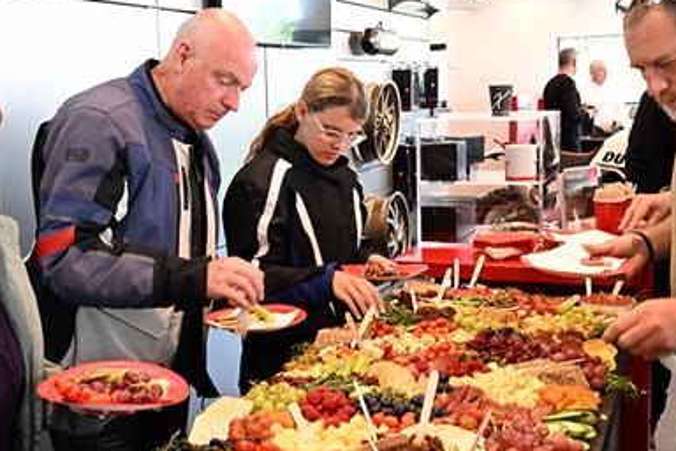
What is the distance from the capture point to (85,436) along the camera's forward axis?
2.43 meters

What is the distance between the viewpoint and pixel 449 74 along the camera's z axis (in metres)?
18.9

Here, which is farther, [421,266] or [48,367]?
[421,266]

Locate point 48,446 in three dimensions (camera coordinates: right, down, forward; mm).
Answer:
(-1053, 803, 3313)

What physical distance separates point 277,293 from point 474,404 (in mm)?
1127

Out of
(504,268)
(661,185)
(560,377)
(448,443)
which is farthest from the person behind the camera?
(661,185)

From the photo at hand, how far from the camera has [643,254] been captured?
11.3 feet

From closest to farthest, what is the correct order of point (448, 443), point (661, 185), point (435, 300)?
point (448, 443) < point (435, 300) < point (661, 185)

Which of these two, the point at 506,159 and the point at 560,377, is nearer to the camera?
the point at 560,377

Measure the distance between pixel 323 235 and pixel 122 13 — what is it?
5.14ft

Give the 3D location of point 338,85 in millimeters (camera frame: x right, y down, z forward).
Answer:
(0, -520, 3492)

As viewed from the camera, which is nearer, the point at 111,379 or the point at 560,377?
the point at 111,379

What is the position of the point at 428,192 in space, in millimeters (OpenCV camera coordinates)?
(570, -207, 6036)

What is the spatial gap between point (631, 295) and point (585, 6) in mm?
14492

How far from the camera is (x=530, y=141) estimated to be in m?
5.48

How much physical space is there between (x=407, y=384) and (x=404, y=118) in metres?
6.25

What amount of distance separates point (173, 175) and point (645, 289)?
2.44 meters

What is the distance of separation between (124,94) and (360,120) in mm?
1057

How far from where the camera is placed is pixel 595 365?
2577 millimetres

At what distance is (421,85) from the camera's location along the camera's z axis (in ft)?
29.3

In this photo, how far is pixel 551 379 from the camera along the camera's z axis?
98.3 inches

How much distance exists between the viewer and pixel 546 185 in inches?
207

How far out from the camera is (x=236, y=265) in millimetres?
2590
